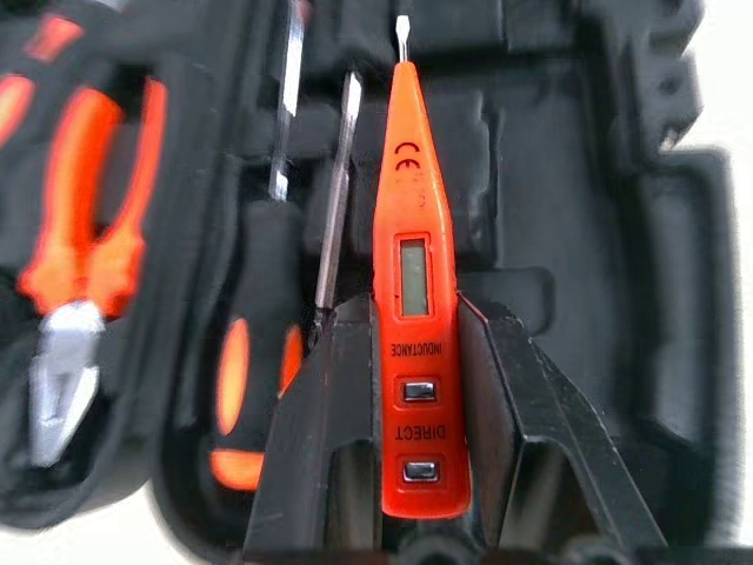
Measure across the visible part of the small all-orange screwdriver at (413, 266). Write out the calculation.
Actual span ≈ 1.6 cm
Edge pixels: (374, 268), (454, 265)
Span in the image = √((454 - 374)² + (268 - 265)²) = 80 px
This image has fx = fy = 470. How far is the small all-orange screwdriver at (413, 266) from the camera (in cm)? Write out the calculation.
Depth = focal length × actual span / span in the image = 470 × 1.6 / 80 = 9.4 cm
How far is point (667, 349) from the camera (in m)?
0.103
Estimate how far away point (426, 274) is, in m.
0.090
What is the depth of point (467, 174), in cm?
12.8
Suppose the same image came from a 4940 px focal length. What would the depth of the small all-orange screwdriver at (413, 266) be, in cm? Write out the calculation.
Depth = focal length × actual span / span in the image = 4940 × 1.6 / 80 = 98.8 cm
